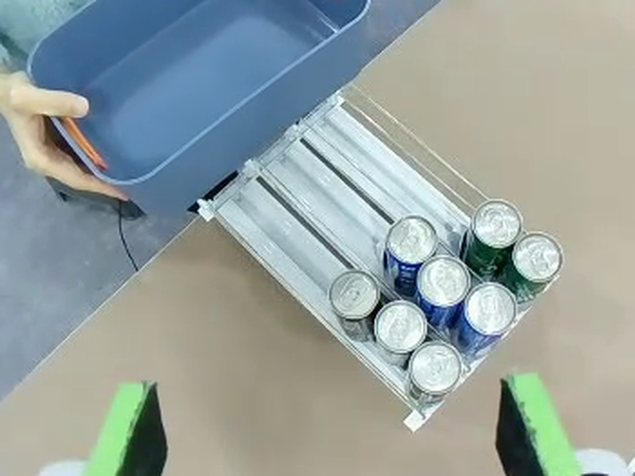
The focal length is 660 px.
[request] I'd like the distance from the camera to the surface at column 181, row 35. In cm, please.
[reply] 68.8
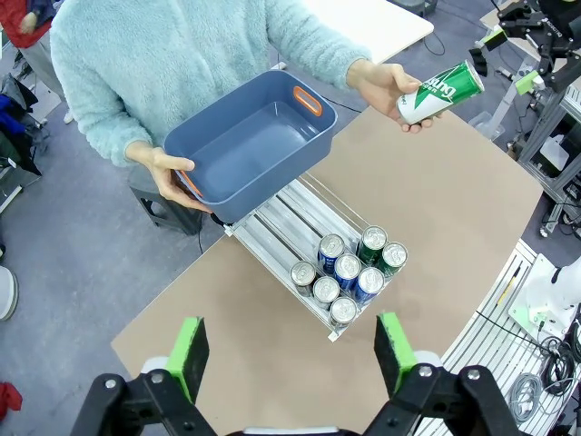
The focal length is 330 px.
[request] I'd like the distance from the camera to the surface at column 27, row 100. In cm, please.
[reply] 181.8
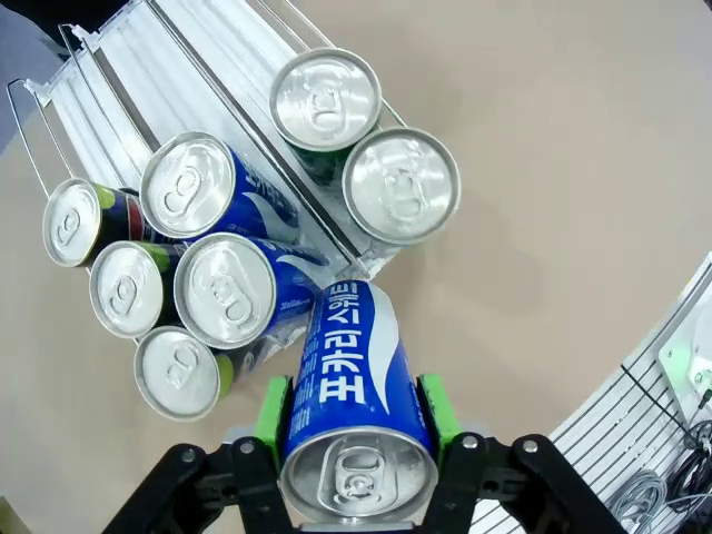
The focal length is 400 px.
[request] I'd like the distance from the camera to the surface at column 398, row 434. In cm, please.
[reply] 10.5
